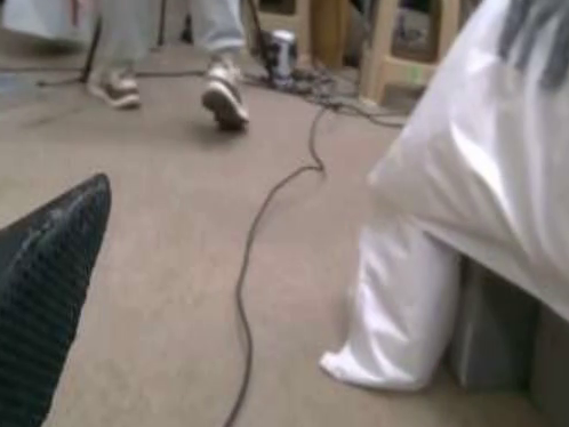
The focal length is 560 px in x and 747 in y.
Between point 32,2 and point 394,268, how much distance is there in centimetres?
171.1

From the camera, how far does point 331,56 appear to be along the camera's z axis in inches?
103.90

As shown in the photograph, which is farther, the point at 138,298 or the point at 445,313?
the point at 138,298

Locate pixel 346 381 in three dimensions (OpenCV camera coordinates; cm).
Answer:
(9.9, 19.7, 87.2)

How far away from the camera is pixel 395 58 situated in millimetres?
2181

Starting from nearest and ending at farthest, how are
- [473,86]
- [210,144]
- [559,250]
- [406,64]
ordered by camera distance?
1. [559,250]
2. [473,86]
3. [210,144]
4. [406,64]

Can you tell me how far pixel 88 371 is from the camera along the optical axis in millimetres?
820

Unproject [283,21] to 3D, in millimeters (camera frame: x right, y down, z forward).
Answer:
(2, -674, 2575)

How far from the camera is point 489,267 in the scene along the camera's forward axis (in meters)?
0.737

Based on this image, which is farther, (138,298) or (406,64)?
(406,64)

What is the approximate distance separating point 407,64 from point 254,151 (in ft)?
2.762

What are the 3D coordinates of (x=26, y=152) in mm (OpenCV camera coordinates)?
(-637, -115, 1398)

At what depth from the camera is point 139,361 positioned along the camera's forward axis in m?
0.852

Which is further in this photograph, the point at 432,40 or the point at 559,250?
the point at 432,40

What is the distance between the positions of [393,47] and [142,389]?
5.609 ft

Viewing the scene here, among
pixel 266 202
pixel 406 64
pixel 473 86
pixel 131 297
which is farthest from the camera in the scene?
pixel 406 64

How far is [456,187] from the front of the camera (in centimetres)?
74.4

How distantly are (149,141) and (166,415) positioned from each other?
909 mm

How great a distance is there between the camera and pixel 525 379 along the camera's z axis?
884mm

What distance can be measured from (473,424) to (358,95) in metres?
1.561

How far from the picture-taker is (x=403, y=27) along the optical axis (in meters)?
2.247

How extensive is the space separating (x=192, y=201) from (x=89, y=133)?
1.451 feet

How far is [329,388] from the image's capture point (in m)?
0.855
